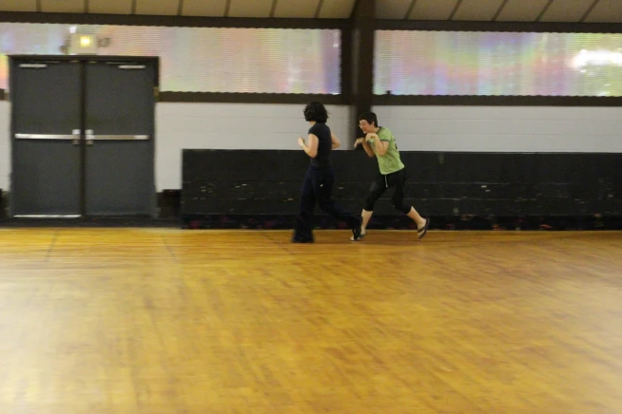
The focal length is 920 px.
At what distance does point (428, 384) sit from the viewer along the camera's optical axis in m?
4.19

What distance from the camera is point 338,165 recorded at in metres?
12.6

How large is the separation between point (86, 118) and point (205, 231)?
2692 mm

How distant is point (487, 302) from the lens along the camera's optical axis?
6.48 meters

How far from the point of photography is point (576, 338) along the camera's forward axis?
5.24 metres

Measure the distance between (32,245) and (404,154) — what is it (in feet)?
16.7

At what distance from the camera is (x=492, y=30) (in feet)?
45.0

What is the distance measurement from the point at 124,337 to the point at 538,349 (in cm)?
228

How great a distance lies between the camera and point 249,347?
4942mm

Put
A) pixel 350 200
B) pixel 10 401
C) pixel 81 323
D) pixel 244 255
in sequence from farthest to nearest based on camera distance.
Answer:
pixel 350 200 > pixel 244 255 > pixel 81 323 > pixel 10 401

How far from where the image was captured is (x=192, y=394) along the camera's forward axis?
13.1ft

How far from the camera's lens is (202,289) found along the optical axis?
7.00 metres

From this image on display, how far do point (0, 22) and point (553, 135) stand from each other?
824cm

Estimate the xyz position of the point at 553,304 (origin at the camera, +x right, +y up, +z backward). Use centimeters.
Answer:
(171, -69, -644)

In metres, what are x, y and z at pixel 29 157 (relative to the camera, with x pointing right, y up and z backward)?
(-4.07, 0.72, -13.34)

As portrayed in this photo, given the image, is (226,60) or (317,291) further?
(226,60)

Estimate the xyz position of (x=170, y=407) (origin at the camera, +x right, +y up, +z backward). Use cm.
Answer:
(-57, -82, -378)

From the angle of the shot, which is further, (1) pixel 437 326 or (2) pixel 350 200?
(2) pixel 350 200

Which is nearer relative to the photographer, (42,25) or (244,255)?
(244,255)

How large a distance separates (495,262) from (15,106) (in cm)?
772

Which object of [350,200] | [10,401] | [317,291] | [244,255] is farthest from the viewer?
[350,200]

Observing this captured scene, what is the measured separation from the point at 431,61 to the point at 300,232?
429cm

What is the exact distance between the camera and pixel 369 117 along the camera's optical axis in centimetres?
1081
